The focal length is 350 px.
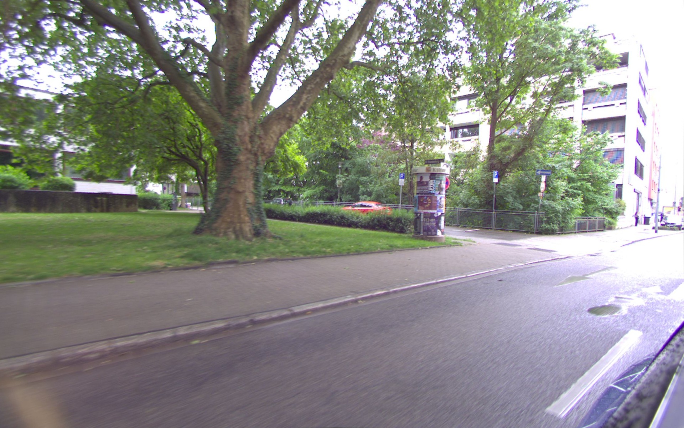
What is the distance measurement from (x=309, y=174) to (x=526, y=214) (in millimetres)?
20651

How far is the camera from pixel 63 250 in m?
7.50

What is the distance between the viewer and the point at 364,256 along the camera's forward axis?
30.7 feet

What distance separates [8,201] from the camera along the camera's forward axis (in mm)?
19631

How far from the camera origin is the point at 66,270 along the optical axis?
599cm

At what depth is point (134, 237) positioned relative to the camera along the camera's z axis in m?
9.94

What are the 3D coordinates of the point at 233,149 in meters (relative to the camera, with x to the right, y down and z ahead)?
(-2.76, -1.55, 9.42)

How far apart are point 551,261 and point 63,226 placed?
53.1 feet

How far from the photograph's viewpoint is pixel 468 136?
39.6 metres

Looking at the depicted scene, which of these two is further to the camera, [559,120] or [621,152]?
[621,152]

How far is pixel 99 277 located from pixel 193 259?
1.71 metres

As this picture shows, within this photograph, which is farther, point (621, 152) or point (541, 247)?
point (621, 152)

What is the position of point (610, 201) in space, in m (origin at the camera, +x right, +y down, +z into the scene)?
(19.55, -0.60, 25.32)

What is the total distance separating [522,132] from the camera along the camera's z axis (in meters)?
21.1

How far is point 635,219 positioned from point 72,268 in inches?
1912

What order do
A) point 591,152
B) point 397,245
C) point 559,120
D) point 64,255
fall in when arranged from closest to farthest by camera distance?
point 64,255 → point 397,245 → point 559,120 → point 591,152

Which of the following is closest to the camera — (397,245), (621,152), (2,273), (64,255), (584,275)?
(2,273)

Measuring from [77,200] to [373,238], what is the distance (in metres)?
19.9

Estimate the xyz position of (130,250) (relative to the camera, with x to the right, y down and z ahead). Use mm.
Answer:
(-4563, 858, 7794)

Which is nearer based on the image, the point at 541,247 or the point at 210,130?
the point at 210,130

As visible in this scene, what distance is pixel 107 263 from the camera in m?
6.60

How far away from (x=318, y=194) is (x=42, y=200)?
20608 mm

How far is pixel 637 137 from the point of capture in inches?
1458
